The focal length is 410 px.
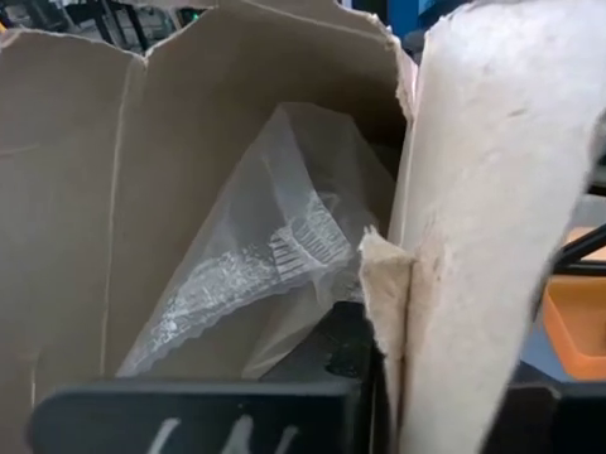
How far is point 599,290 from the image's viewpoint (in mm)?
543

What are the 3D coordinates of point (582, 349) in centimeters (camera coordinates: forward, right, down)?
(50.9, 37.4, 16.5)

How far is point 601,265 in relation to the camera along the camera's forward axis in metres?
0.556

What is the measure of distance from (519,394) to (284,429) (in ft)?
0.076

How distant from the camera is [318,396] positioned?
0.035 m

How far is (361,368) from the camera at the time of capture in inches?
2.38

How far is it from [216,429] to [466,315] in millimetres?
34

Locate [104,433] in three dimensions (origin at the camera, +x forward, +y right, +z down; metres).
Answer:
(0.038, -0.018, 0.019)

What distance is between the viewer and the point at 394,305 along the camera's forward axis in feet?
0.220

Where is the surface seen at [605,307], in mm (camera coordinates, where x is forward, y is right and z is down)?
(544, 434, 115)

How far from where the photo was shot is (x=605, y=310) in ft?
1.774

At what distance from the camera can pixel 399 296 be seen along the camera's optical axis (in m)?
0.068

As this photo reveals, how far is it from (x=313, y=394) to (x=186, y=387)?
1.1 centimetres

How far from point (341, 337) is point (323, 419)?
0.037 meters

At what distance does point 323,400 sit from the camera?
35 millimetres

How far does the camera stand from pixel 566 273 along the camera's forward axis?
22.08 inches
